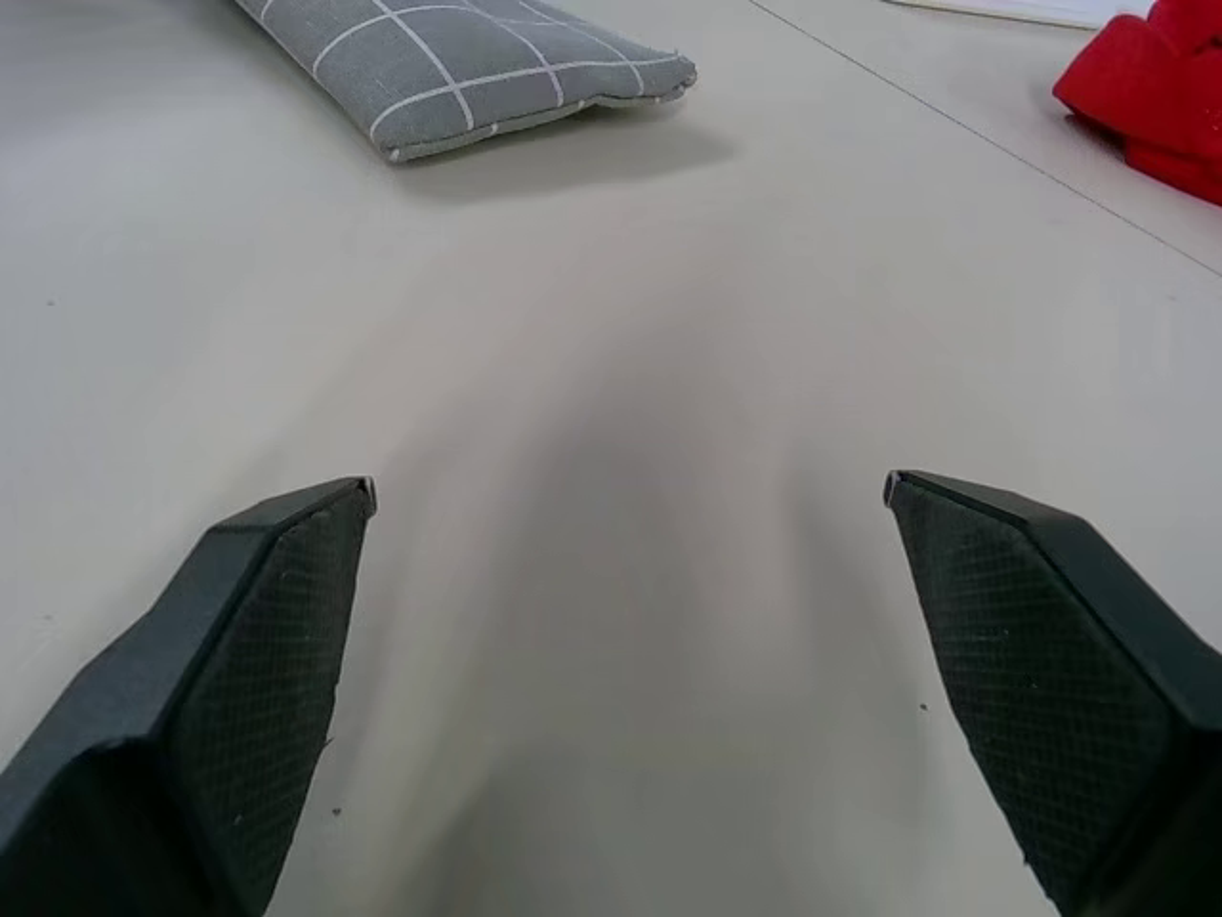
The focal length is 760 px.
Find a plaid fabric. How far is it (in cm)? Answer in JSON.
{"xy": [434, 75], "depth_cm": 20.5}
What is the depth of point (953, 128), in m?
0.338
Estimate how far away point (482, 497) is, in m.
0.141
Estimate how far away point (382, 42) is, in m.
0.209
